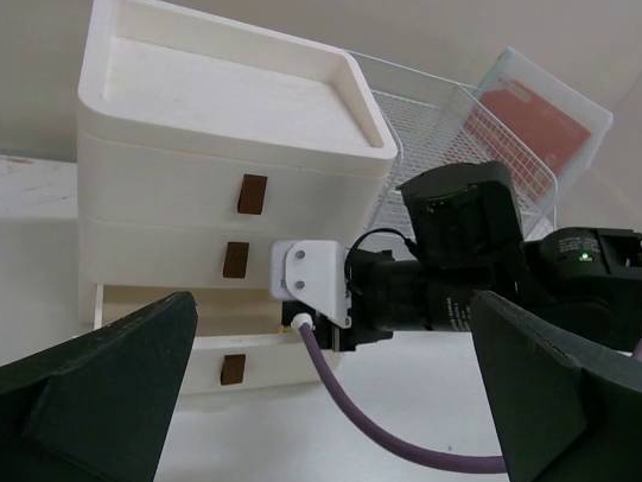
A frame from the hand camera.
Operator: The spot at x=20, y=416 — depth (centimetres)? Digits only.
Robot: 7.3
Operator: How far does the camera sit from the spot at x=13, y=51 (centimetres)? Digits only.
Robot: 61.0
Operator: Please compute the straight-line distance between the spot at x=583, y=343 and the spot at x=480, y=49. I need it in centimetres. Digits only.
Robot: 77.6
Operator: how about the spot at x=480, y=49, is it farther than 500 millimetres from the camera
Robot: Yes.
